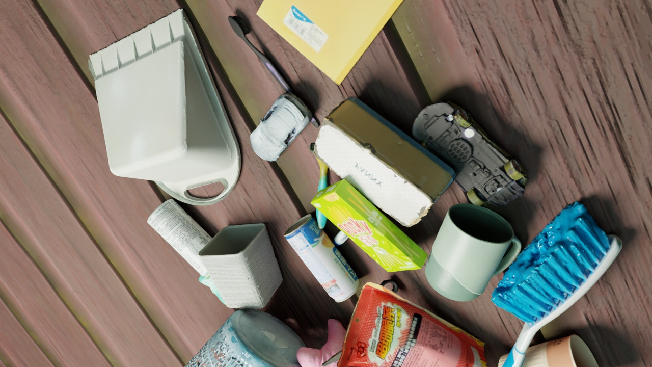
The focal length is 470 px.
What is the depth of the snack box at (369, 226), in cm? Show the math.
Opposite edges: (325, 189), (414, 270)
Real size ≈ 16.4 cm
Apparent size = √((414 − 325)² + (270 − 189)²) = 120 px
Depth = focal length × real size / apparent size = 470 × 16.4 / 120 = 64.2 cm
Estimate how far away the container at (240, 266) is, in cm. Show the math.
Opposite edges: (228, 225), (255, 309)
Real size ≈ 14.5 cm
Apparent size = √((255 − 228)² + (309 − 225)²) = 88 px
Depth = focal length × real size / apparent size = 470 × 14.5 / 88 = 77.4 cm
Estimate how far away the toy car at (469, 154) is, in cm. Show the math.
Opposite edges: (422, 109), (513, 200)
Real size ≈ 15.5 cm
Apparent size = √((513 − 422)² + (200 − 109)²) = 129 px
Depth = focal length × real size / apparent size = 470 × 15.5 / 129 = 56.5 cm
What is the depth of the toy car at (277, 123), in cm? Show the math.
Opposite edges: (302, 101), (255, 153)
Real size ≈ 9.9 cm
Apparent size = √((302 − 255)² + (153 − 101)²) = 70 px
Depth = focal length × real size / apparent size = 470 × 9.9 / 70 = 66.5 cm
